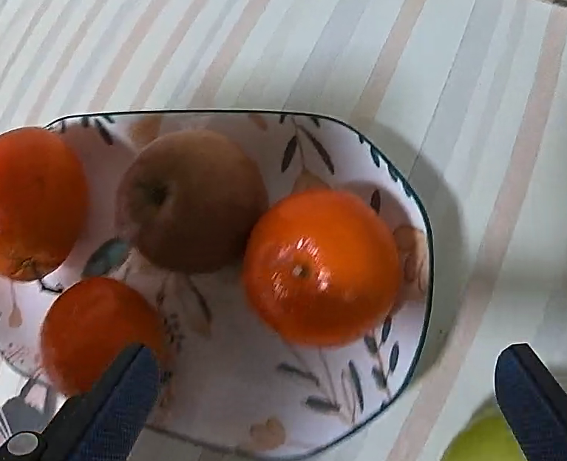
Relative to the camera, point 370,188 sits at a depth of 20 cm.
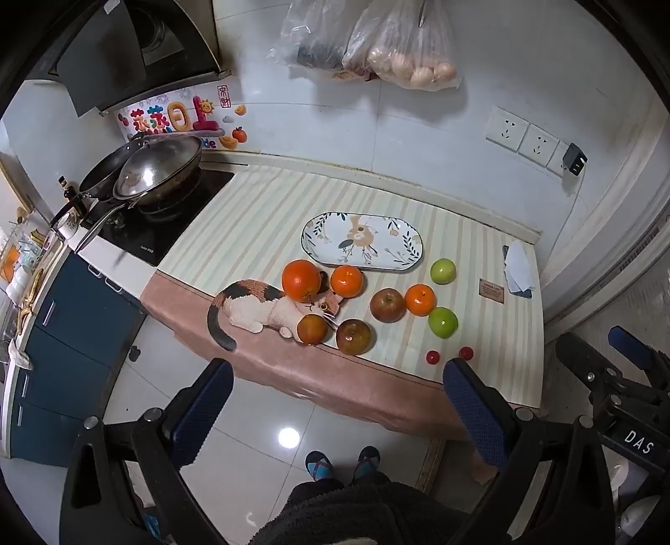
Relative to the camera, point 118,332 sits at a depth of 106 cm.
